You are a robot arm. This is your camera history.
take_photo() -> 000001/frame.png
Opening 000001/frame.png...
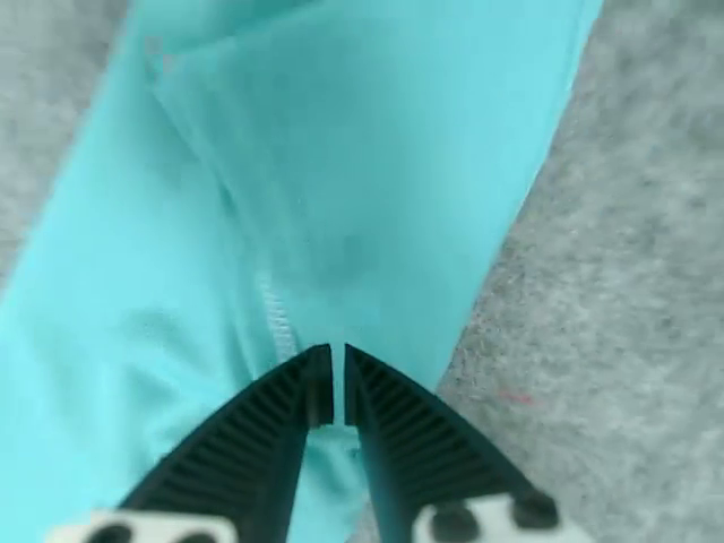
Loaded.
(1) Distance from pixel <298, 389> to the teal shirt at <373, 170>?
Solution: About 6.8 cm.
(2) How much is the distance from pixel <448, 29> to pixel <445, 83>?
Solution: Best guess: 1.4 cm.
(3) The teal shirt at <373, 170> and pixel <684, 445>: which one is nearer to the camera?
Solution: The teal shirt at <373, 170> is closer to the camera.
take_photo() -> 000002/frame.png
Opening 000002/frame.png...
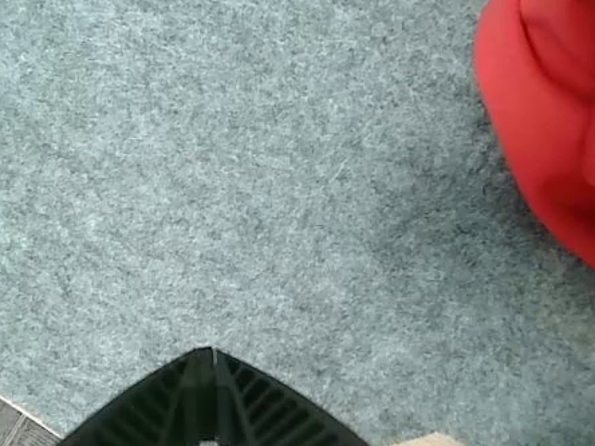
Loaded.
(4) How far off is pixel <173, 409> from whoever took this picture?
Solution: 10.6 cm from the camera.
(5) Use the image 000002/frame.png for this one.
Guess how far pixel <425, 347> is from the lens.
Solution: It's 22.3 cm away.
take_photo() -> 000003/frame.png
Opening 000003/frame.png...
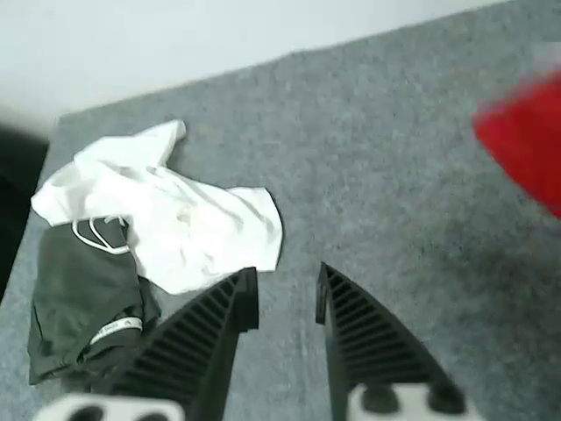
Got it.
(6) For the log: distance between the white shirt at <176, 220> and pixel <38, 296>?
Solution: About 17.1 cm apart.
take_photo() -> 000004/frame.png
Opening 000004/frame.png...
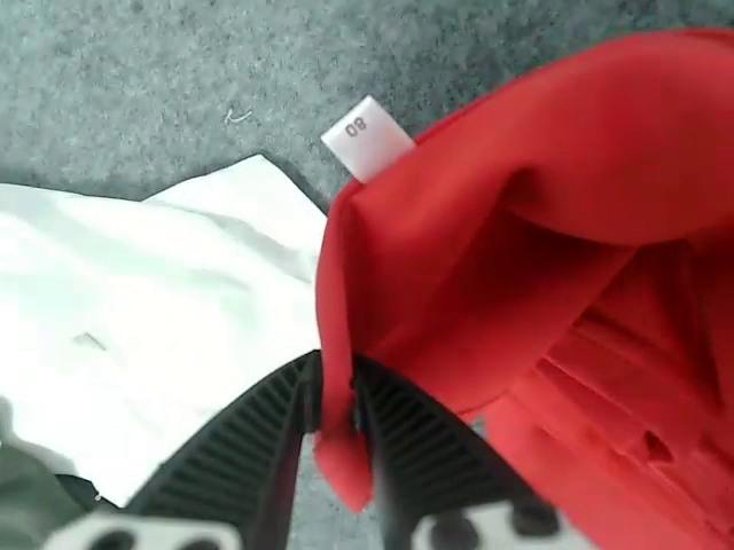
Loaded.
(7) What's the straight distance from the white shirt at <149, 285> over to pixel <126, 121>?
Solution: About 6.6 cm, straight-line.
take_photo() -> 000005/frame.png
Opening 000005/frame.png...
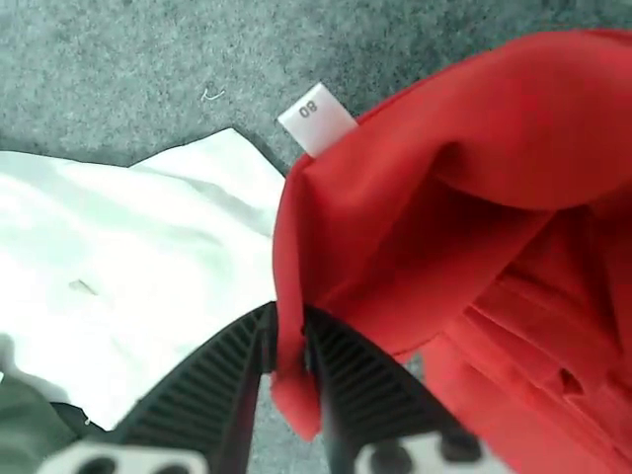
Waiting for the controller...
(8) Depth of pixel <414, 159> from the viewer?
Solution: Pixel <414, 159> sits about 13.5 cm away.
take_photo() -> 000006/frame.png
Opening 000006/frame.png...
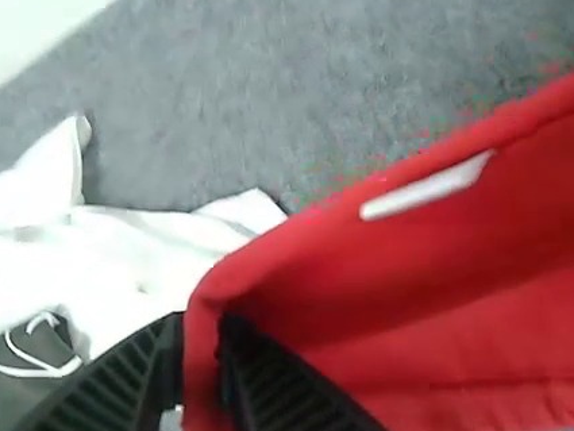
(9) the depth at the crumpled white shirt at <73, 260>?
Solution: Estimated at 39.7 cm.
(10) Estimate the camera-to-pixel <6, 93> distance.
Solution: 50.5 cm.
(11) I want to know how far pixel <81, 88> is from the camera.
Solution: Its depth is about 46.5 cm.
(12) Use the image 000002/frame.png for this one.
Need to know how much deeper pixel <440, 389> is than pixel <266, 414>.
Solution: 11.9 cm more distance.
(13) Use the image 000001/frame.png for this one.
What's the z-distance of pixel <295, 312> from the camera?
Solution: It's about 15.9 cm away.
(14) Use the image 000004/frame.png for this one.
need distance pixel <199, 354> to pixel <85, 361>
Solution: Around 4.7 cm.
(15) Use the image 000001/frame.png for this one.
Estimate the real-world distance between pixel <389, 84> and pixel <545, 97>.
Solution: My estimate is 4.5 cm.
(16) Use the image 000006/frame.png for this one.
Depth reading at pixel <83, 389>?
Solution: Close to 10.1 cm.
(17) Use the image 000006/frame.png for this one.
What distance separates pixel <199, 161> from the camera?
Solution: Roughly 40.4 cm.
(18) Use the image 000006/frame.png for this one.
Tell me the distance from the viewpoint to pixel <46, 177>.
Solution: Approximately 42.7 cm.
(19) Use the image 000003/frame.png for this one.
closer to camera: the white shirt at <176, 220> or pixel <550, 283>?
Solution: Pixel <550, 283> is nearer.
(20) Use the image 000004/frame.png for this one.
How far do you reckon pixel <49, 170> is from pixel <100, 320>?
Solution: 7.0 cm or so.
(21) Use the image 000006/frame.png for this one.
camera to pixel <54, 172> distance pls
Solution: Close to 42.7 cm.
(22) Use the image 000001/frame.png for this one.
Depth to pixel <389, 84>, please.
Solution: Maybe 15.1 cm.
